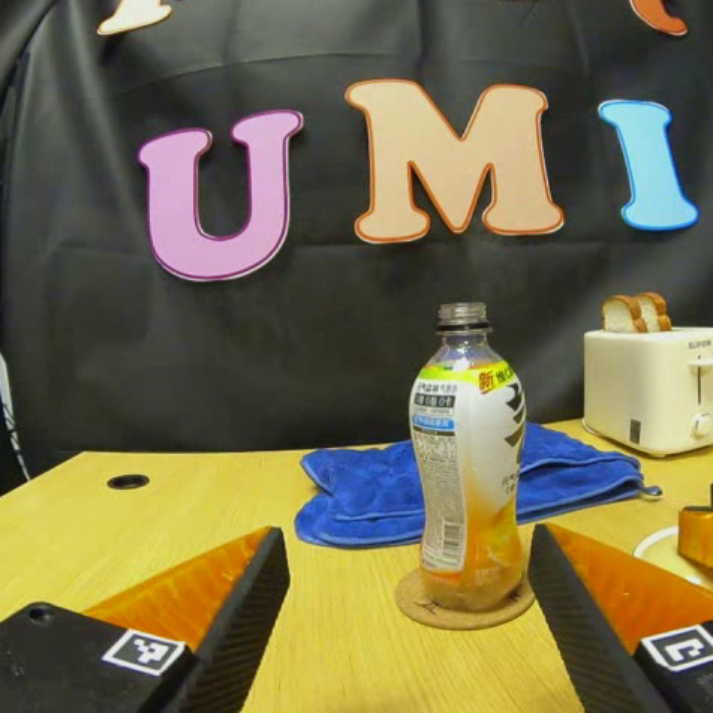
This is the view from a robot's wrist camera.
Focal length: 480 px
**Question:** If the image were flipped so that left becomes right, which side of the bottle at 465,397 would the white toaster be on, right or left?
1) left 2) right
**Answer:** 1

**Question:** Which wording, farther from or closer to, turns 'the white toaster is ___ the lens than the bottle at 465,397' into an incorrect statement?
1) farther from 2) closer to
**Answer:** 2

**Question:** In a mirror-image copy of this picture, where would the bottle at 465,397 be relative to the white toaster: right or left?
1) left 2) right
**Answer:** 2

